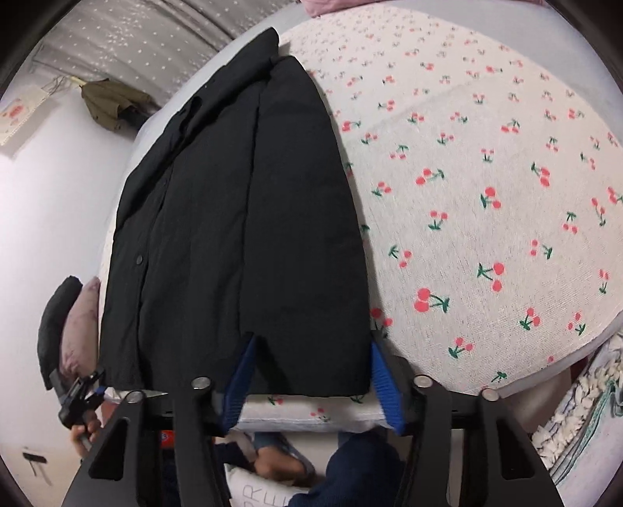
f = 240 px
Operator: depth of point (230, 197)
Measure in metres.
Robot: 0.185
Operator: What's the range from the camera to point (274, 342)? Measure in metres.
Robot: 0.128
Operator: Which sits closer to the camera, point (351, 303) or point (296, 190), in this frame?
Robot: point (351, 303)
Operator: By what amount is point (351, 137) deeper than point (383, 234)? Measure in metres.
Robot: 0.030
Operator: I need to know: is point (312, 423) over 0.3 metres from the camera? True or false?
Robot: False
